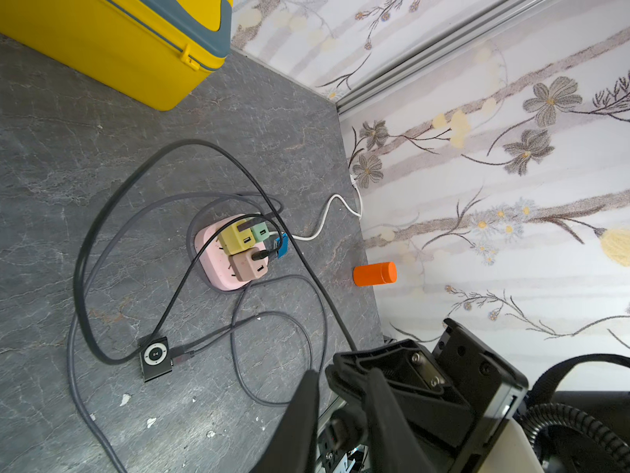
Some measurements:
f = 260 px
**Relative to the camera, is the pink charger block at (217, 274) farther off than pixel (548, 141)? Answer in JSON.**
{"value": false}

**Depth to pixel (347, 64), please. Use inches. Answer in JSON.**
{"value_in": 27.6}

**For this image, determine the depth of pixel (164, 168). Use inches. Answer in JSON.**
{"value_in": 15.5}

**Which one's nearer, pixel (62, 445) or pixel (352, 94)? Answer in JSON.**
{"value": "pixel (62, 445)"}

**depth from camera for pixel (574, 310)
Use inches. Answer in JSON.**
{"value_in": 22.3}

**camera to pixel (145, 384) distance pls
Use inches. Answer in JSON.**
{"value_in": 13.2}

**Can you measure the pink charger block at (217, 274) to pixel (62, 445) in inches? Answer in JSON.**
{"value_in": 8.1}

